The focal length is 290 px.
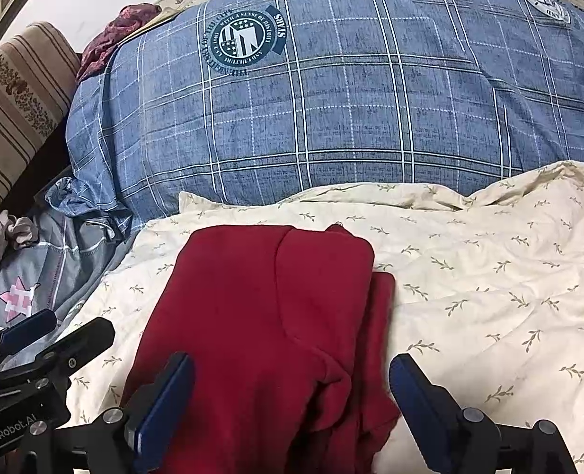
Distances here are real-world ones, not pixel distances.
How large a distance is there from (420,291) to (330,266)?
10.5cm

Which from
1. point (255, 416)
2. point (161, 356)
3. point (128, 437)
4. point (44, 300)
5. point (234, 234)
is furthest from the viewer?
point (44, 300)

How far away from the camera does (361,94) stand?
1.279 ft

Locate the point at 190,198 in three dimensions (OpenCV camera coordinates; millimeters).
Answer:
(-178, -71, 489)

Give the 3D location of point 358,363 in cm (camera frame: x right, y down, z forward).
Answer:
(4.1, 7.7, 16.5)

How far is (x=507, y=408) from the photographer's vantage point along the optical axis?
0.130 meters

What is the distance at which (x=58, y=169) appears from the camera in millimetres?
549

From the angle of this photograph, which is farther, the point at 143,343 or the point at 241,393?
the point at 143,343

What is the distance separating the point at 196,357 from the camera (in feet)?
0.594

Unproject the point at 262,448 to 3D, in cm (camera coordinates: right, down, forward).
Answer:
(-1.5, 10.6, 11.8)

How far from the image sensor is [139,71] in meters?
0.476

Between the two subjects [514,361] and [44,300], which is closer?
[514,361]

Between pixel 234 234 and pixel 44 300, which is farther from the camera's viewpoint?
pixel 44 300

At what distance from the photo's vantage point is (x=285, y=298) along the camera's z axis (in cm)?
20.6

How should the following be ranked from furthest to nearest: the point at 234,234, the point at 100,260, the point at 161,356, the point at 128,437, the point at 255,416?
the point at 100,260, the point at 234,234, the point at 161,356, the point at 255,416, the point at 128,437

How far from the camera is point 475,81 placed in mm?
319

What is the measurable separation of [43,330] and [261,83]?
44.5cm

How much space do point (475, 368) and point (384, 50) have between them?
425 mm

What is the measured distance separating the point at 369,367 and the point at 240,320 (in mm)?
96

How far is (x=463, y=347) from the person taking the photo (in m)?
0.185

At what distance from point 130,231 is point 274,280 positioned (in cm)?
48.7

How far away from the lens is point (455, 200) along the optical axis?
1.237 ft

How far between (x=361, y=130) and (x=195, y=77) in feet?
1.009
